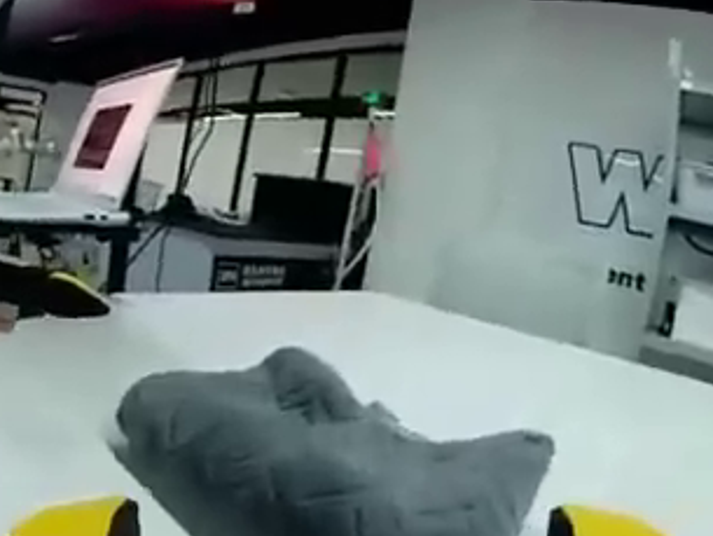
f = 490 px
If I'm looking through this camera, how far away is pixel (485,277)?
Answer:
Its depth is about 2720 millimeters.
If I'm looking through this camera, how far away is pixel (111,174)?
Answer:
Its depth is about 687 millimeters.
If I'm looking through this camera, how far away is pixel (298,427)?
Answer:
Its depth is about 245 millimeters.
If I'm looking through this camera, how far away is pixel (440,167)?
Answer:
Its depth is about 2861 millimeters.
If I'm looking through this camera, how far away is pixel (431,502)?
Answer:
Its depth is about 186 millimeters.
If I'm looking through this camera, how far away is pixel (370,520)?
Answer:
Its depth is about 169 millimeters.
